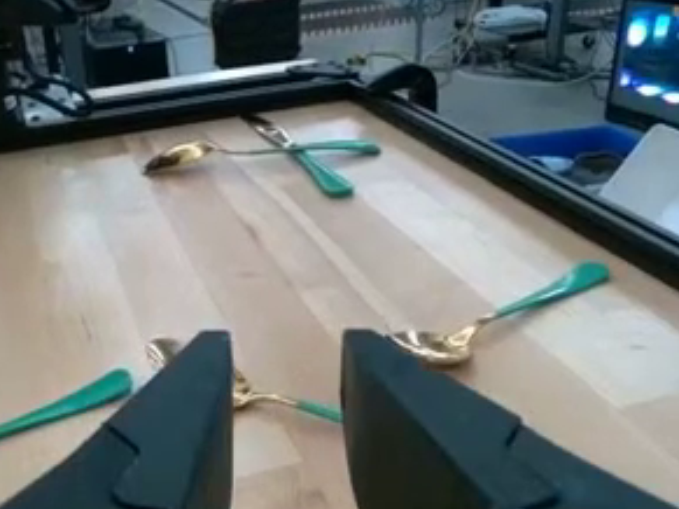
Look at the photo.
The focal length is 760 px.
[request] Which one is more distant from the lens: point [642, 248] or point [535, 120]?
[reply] point [535, 120]
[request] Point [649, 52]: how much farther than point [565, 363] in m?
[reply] 2.983 metres
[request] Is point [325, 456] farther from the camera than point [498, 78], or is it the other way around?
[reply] point [498, 78]
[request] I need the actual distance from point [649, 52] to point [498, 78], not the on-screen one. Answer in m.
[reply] 0.688 metres
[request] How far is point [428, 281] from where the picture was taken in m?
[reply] 0.439 metres
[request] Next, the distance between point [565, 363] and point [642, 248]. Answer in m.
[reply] 0.123 metres
